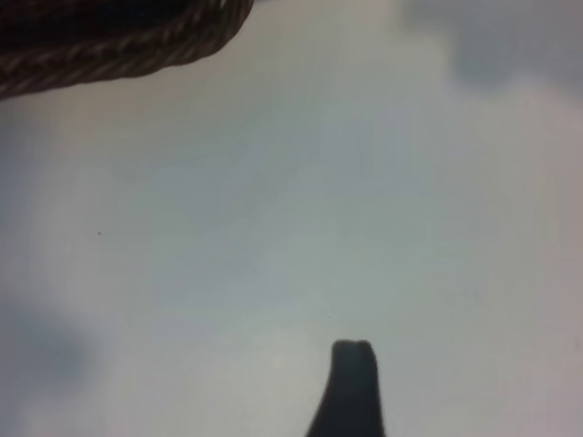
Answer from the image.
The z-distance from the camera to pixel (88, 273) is 0.32 m.
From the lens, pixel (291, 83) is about 0.30 m away.
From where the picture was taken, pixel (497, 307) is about 0.30 m away.
